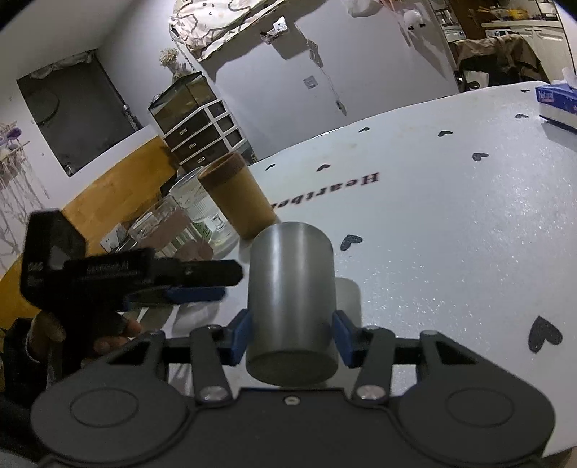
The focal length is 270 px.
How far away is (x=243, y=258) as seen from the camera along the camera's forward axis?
366 mm

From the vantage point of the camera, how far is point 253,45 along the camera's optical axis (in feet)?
3.26

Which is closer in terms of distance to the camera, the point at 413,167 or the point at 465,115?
the point at 413,167

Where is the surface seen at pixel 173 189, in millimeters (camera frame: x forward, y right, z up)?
(412, -205, 102)

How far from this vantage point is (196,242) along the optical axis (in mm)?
333

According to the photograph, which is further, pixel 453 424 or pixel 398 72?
pixel 398 72

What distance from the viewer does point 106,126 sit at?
1.22 m

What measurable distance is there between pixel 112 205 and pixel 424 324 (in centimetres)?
148.2

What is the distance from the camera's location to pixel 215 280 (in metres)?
0.17

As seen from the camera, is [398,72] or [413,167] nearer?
[413,167]

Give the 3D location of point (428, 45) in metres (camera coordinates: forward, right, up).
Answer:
(0.789, 0.568, 0.874)

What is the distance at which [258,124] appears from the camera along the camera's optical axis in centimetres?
130.0

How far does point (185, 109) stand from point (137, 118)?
597 millimetres

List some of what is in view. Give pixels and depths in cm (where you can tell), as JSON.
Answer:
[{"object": "blue tissue box", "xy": [555, 103]}, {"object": "grey metal cup", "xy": [292, 302], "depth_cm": 12.5}, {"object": "white table", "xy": [451, 252], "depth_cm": 19.8}, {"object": "brown tumbler", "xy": [236, 196], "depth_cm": 36.3}]

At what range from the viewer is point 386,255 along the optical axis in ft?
0.78

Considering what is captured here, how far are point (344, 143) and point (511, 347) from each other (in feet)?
1.67

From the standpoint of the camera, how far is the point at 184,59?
3.570 ft

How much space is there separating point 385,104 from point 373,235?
107.7cm
